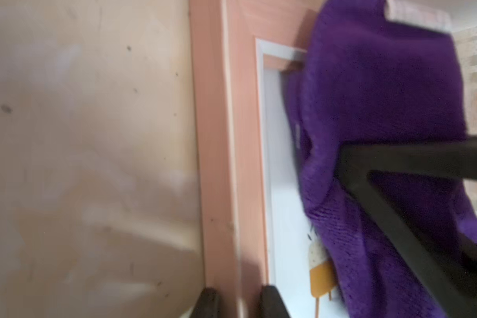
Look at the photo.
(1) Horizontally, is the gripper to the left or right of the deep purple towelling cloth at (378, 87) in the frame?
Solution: left
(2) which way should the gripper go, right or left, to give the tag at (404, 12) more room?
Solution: left
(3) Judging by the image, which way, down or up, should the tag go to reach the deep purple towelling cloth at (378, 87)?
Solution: down
